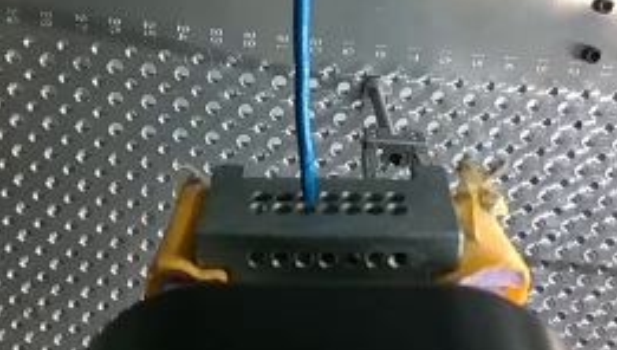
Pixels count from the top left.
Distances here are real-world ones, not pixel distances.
What is the Euclidean distance between the point at <31, 62> and the point at <462, 121>? -> That's roughly 26.8 centimeters.
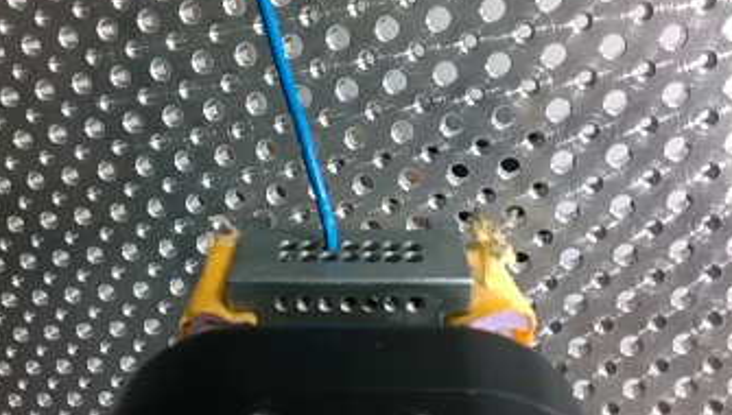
What is the Euclidean distance between the grey connector at <324, 291> and the point at <346, 276>? -> That's roughly 0.5 centimeters.
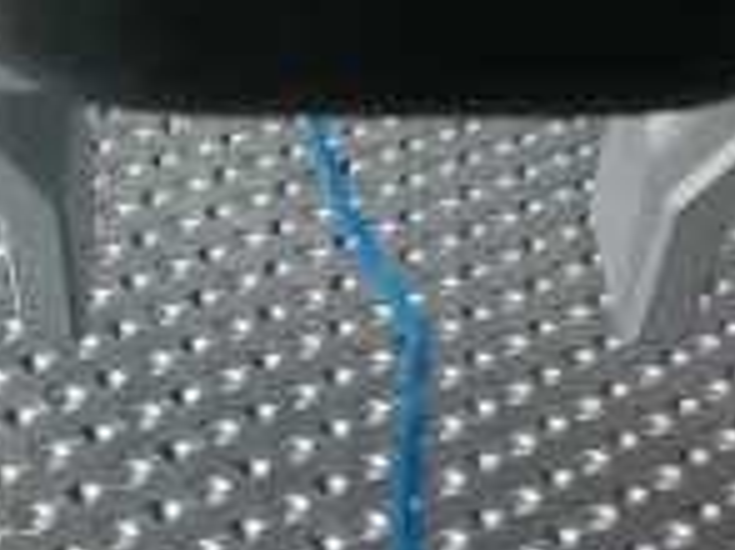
What is the Euclidean distance between the point at <602, 542> and the point at <212, 507>? -> That's roughly 10.1 centimeters.
